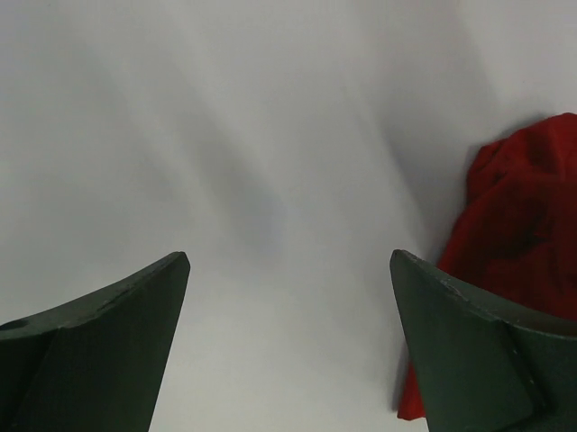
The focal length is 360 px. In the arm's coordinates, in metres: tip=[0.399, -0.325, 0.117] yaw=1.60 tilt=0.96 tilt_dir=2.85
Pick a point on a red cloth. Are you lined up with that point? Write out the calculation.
Red cloth: pixel (511, 247)
Going straight down, the gripper lands at: (227, 245)
Offset right in the image ≈ 0.249 m
Offset up in the image ≈ -0.008 m
Image right, in the arm's axes = (cos(yaw), sin(yaw)) = (cos(1.60), sin(1.60)) = (-0.029, 1.000)
Image up, in the arm's axes = (-sin(yaw), cos(yaw)) = (-1.000, -0.029)
Move = offset right * image right + offset up * image up = 0.249 * (-0.029, 1.000) + (-0.008) * (-1.000, -0.029) = (0.001, 0.249) m
Target = tip + move = (0.399, -0.325) + (0.001, 0.249) = (0.400, -0.076) m
Length of the move = sqrt(0.001^2 + 0.249^2) = 0.249 m
Lined up (within 0.02 m)? 0.249 >= 0.02, so no
